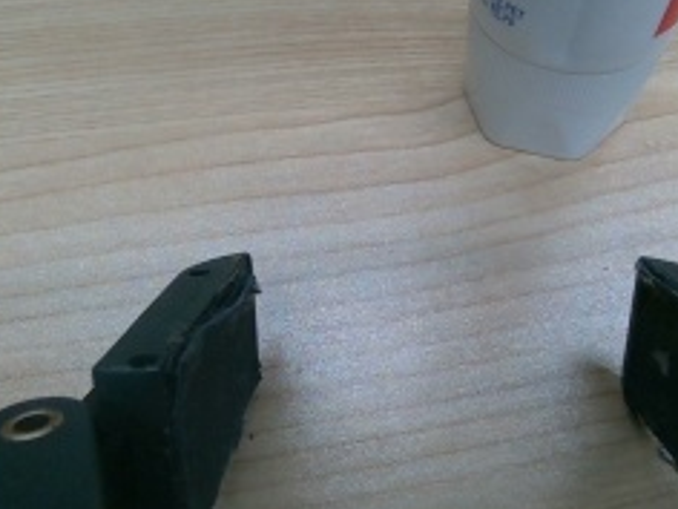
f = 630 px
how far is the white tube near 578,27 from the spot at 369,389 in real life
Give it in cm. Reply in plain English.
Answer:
distance from the spot at 369,389 to the white tube near 578,27 is roughly 6.9 cm
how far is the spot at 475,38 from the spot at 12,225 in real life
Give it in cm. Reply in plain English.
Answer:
distance from the spot at 12,225 to the spot at 475,38 is roughly 9.7 cm
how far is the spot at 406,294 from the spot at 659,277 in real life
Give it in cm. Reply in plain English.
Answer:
distance from the spot at 659,277 to the spot at 406,294 is roughly 4.5 cm
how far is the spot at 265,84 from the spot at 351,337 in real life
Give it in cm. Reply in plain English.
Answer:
distance from the spot at 351,337 to the spot at 265,84 is roughly 6.5 cm
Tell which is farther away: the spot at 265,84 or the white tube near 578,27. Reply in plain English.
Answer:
Of the two, the spot at 265,84 and the white tube near 578,27, the farther is the spot at 265,84.
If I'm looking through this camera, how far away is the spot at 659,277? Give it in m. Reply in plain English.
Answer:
From the viewpoint of this photo, the spot at 659,277 is 0.083 m away.
